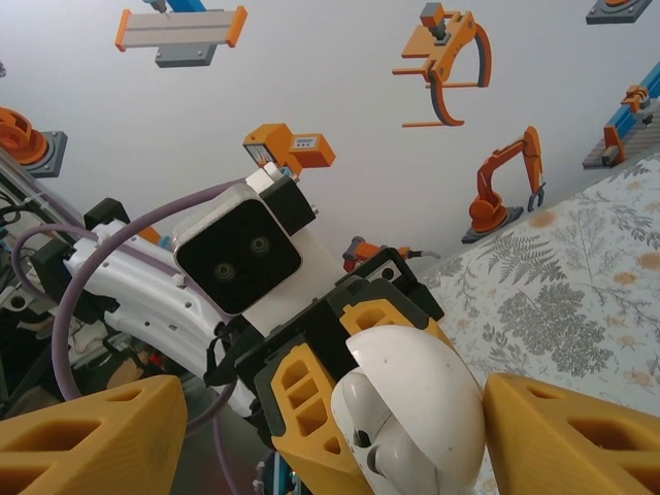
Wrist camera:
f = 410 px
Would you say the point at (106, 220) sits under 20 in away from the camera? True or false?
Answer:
True
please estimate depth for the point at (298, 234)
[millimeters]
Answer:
200 mm
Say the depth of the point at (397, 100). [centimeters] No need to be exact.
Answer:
64 cm
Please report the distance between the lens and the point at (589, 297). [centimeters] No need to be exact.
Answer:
51 cm
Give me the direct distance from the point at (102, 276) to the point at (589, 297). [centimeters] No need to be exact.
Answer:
55 cm
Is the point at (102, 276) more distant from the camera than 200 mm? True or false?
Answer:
True
